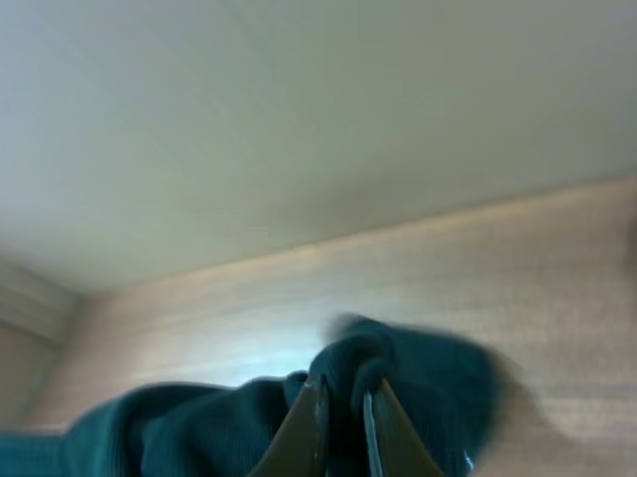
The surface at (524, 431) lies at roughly 37 cm from the camera.
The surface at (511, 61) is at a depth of 34 cm.
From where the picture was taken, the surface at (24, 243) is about 82 cm away.
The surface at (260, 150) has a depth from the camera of 49 cm.
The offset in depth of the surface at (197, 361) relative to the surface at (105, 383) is -11 cm.
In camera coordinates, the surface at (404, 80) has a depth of 37 cm.
